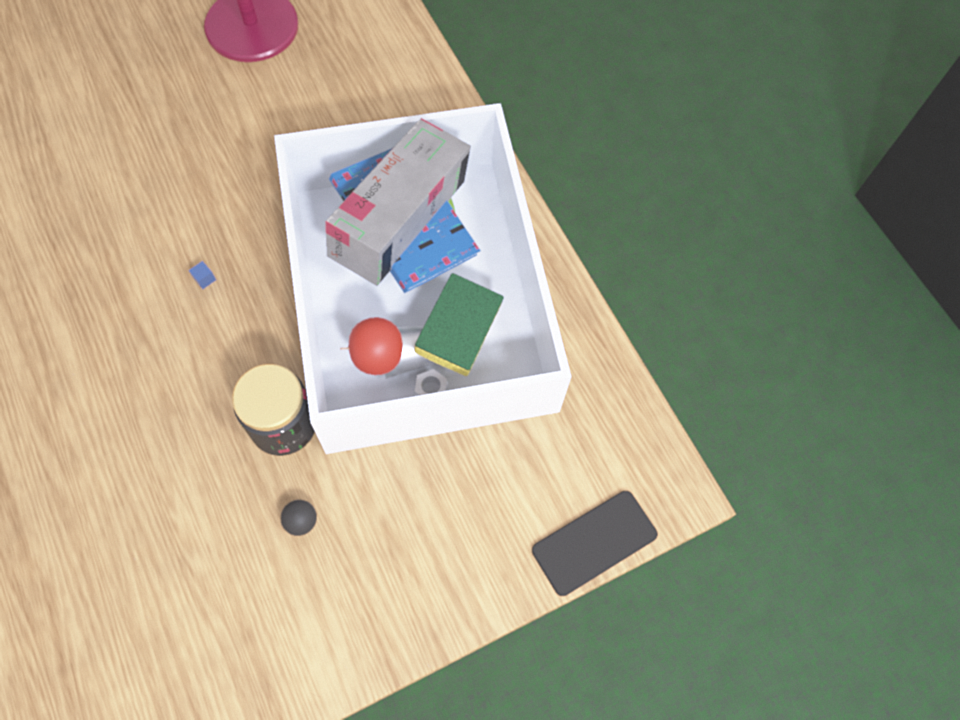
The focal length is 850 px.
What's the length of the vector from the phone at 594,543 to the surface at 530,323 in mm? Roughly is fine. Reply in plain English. As the crow flies, the phone at 594,543 to the surface at 530,323 is 302mm.
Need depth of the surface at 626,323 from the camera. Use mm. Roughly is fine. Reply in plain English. Measured from the camera, the surface at 626,323 is 2134mm away.
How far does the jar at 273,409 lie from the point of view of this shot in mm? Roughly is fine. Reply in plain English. The camera is separated from the jar at 273,409 by 972mm.
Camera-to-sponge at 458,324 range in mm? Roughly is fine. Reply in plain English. From where the picture was taken, the sponge at 458,324 is about 1049mm away.
